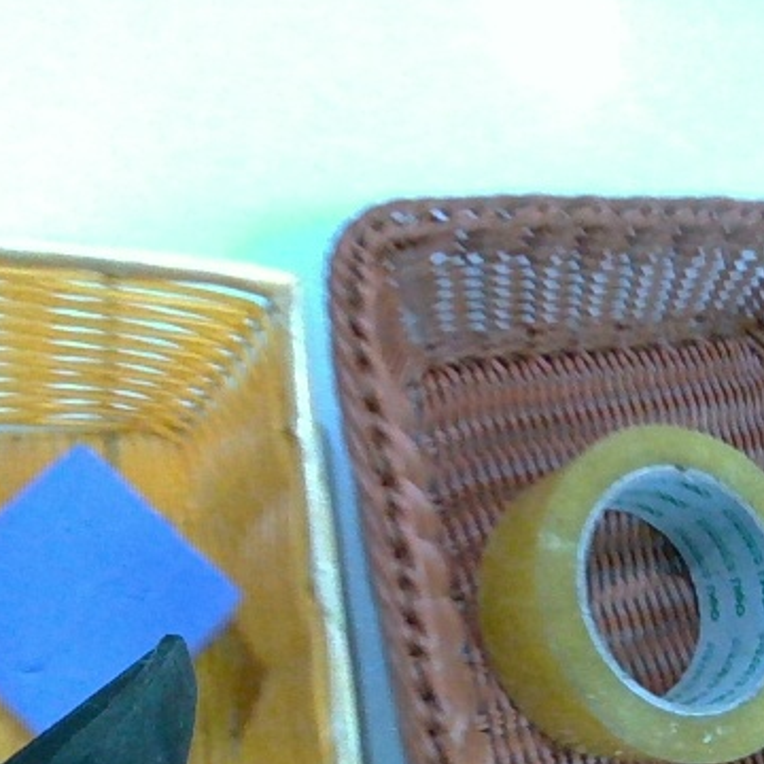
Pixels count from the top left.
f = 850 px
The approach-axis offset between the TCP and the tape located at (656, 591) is 19.2 cm.
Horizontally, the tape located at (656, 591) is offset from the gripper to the right.
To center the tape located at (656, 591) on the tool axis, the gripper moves 7.3 cm to the right and 12.9 cm down.
